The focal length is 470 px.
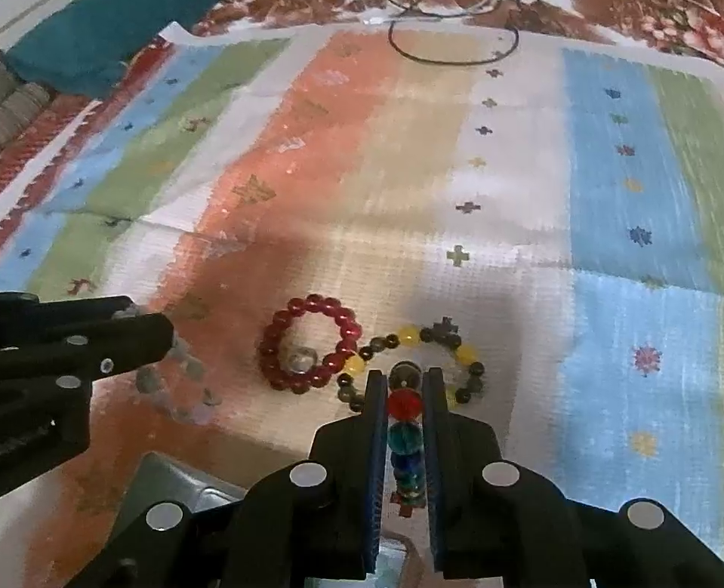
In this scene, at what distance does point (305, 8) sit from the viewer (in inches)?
26.21

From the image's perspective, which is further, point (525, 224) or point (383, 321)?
point (525, 224)

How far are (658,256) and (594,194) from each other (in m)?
0.079

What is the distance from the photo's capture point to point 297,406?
280 mm

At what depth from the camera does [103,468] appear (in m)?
0.253

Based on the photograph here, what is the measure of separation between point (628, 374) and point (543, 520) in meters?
0.234

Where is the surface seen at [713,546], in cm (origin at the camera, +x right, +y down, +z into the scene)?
(19.1, 14.7, 17.6)

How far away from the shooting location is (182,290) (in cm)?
34.2

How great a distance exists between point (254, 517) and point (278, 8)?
81.7cm

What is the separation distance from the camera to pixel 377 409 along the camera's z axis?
0.336 feet

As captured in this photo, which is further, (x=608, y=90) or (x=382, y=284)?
(x=608, y=90)

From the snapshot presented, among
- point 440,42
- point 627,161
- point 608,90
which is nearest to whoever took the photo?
point 627,161

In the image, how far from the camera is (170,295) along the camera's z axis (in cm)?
34.2

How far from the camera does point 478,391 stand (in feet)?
0.872

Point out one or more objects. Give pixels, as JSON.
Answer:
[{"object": "multicolour bead bracelet", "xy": [405, 428]}]

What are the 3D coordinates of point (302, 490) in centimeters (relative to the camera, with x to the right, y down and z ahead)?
(-1.1, 3.4, 7.5)

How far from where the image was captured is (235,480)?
255mm

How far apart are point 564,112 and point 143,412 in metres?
0.460
